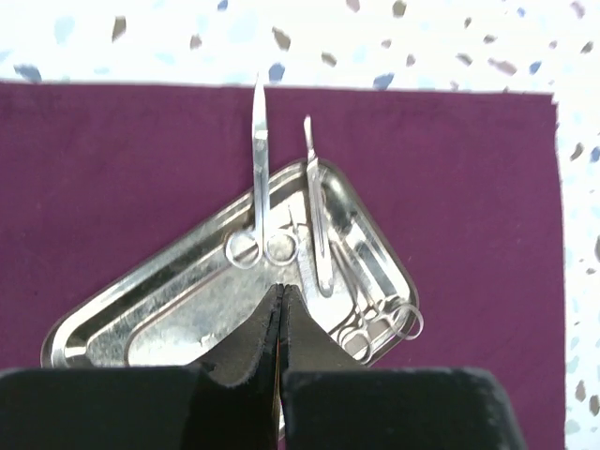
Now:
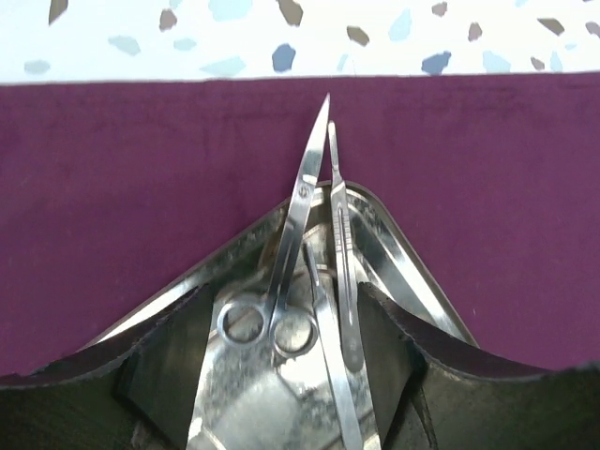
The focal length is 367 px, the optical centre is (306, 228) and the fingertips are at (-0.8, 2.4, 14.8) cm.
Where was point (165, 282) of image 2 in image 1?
[191, 225]
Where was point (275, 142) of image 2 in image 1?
[270, 131]
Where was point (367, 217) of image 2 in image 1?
[334, 185]
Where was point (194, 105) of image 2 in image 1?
[214, 103]
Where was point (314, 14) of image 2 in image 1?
[299, 42]
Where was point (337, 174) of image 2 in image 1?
[312, 154]
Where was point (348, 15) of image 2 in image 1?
[323, 44]
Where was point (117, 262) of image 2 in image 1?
[155, 211]
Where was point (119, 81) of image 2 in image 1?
[161, 83]
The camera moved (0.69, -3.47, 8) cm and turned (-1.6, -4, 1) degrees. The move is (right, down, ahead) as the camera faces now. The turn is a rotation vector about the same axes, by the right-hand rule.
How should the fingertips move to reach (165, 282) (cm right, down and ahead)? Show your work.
In image 1: (191, 225)
Lens distortion: small
Without the rotation = (191, 225) rotated by (1.6, 4, -1) degrees = (218, 217)
Disparity in y = 217 - 282 = -65 px
Pixels from centre = 217 - 228 = -11 px
Depth = (focal length * move down - pixels from centre * move ahead) / disparity = (367 * (-3.47) - (-11) * 8) / (-65) = (-1273.49 - (-88)) / (-65) = -1185.49 / (-65) = 18.2 cm
Right of the camera = (x - centre x) * depth / focal length = (165 - 306) * 18.2 / 367 = -7.0 cm
Down from the camera = (y - centre y) * depth / focal length = (282 - 228) * 18.2 / 367 = 2.7 cm
From the fingertips = (right, down, depth) - fingertips = (-7.0, 2.7, 18.2) - (-0.8, 2.4, 14.8) = (-6.2, 0.3, 3.4) cm
Would the fingertips close on that exact spot? no
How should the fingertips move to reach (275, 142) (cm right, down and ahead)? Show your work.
In image 1: (270, 131)
Lens distortion: small
Without the rotation = (270, 131) rotated by (1.6, 4, -1) degrees = (294, 121)
Disparity in y = 121 - 142 = -21 px
Pixels from centre = 121 - 228 = -107 px
Depth = (focal length * move down - pixels from centre * move ahead) / disparity = (367 * (-3.47) - (-107) * 8) / (-21) = (-1273.49 - (-856)) / (-21) = -417.49 / (-21) = 19.9 cm
Right of the camera = (x - centre x) * depth / focal length = (275 - 306) * 19.9 / 367 = -1.7 cm
Down from the camera = (y - centre y) * depth / focal length = (142 - 228) * 19.9 / 367 = -4.7 cm
From the fingertips = (right, down, depth) - fingertips = (-1.7, -4.7, 19.9) - (-0.8, 2.4, 14.8) = (-0.9, -7.1, 5.1) cm
Would the fingertips close on that exact spot? no
